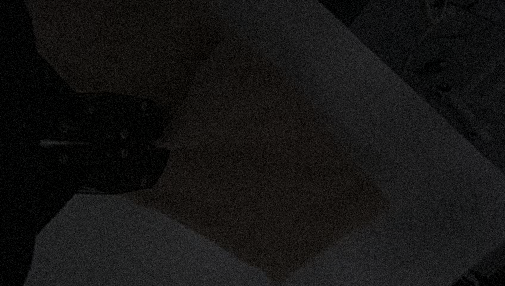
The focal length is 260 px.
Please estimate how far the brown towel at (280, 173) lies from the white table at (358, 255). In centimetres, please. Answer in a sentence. That's roughly 21.9 centimetres.
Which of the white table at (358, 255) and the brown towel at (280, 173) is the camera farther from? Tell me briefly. Farther: the white table
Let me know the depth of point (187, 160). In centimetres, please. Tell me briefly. 23.1 centimetres or so.
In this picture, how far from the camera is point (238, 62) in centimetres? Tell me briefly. Approximately 20.8 centimetres.
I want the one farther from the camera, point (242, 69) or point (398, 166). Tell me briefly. Point (398, 166), by depth.
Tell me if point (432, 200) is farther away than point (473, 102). nope
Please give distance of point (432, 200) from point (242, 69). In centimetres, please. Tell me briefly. ~34.3 centimetres
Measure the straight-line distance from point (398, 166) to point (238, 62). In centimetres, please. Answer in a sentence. I'd say 24.3 centimetres.
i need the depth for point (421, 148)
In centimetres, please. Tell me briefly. Estimated at 31.8 centimetres.
